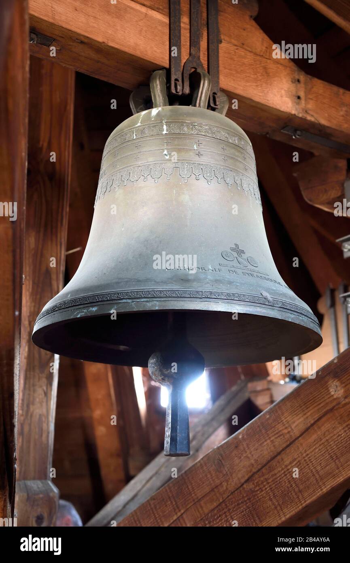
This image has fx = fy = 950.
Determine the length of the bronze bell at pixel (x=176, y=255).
It's 3.6 ft long.
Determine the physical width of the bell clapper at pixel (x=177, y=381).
0.5 ft wide.
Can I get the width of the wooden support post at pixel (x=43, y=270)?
Approximately 0.6 ft.
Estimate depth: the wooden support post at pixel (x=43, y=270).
Around 14.0 ft.
